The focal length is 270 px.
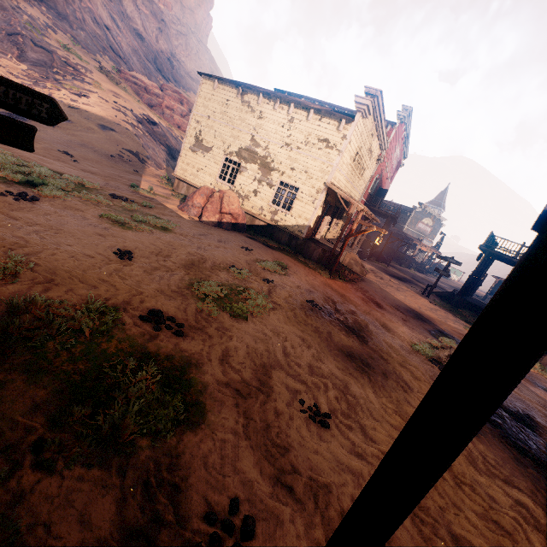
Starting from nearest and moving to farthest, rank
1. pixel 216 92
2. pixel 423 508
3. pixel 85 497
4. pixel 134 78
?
pixel 85 497, pixel 423 508, pixel 216 92, pixel 134 78

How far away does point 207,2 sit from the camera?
7825 centimetres

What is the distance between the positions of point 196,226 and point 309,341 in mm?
8078

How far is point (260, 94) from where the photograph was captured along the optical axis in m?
15.0

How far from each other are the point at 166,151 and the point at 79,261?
2752 cm

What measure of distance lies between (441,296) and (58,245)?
25.5 m

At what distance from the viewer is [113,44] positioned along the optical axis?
39.6 meters

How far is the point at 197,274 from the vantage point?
7.45 metres

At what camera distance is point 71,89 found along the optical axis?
78.4 feet

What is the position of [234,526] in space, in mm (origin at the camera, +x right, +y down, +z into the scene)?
(-348, 2269, 2449)

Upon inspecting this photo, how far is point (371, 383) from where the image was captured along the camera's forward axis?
5.75m

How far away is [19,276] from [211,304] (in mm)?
3206

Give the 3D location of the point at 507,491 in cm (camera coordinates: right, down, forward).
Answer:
(375, 349, 439)

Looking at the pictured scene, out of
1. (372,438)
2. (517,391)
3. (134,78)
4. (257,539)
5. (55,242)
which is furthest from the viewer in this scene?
(134,78)

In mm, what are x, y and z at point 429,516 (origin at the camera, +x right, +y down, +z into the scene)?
(1928, 3006, 3381)

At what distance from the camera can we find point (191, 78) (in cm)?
6806

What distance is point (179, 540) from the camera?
2232mm

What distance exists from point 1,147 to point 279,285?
1243cm

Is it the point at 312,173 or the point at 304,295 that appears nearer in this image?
the point at 304,295

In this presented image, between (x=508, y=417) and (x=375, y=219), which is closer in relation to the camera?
(x=508, y=417)

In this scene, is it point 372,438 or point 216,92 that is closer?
point 372,438

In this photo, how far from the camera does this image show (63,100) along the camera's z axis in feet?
72.4

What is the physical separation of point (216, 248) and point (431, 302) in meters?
15.4
